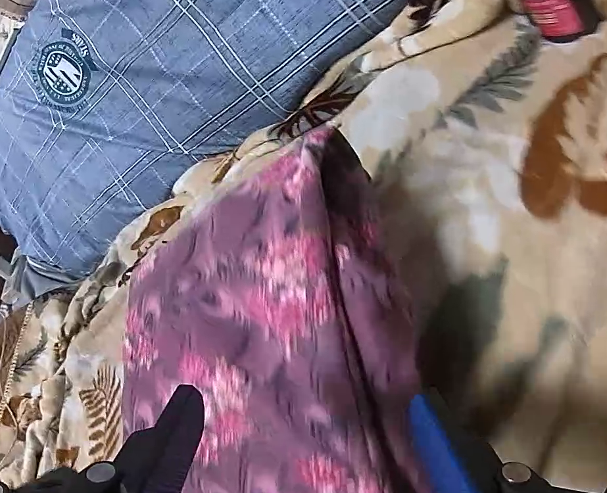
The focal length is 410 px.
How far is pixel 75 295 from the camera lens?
645mm

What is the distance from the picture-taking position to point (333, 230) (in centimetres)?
17.6

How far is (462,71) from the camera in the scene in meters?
0.291

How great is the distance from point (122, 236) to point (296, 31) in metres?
0.444

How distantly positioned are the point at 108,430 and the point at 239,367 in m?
0.323

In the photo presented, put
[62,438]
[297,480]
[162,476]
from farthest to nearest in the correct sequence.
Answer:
1. [62,438]
2. [297,480]
3. [162,476]

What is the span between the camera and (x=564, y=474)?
0.119 meters

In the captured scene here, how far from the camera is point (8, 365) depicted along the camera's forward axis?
617mm

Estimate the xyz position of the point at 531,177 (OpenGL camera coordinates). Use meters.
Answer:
(0.124, 0.040, -0.195)

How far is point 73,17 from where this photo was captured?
1.510ft

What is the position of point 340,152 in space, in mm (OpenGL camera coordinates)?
(18, 48, -200)

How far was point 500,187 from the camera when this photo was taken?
20.9 centimetres

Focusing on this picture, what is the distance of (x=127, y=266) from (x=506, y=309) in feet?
1.794

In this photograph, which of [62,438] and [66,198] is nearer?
[62,438]

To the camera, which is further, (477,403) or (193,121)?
(193,121)

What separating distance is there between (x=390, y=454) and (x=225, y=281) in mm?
117

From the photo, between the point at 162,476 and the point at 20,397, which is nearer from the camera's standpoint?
the point at 162,476

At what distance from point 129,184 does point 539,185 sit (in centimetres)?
58.3

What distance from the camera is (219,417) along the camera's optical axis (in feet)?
0.597

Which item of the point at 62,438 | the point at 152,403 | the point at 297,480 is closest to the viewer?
the point at 297,480

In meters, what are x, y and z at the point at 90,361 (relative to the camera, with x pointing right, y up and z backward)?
(-0.306, -0.159, -0.506)

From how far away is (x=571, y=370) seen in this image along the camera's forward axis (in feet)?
0.435

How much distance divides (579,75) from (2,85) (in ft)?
2.853
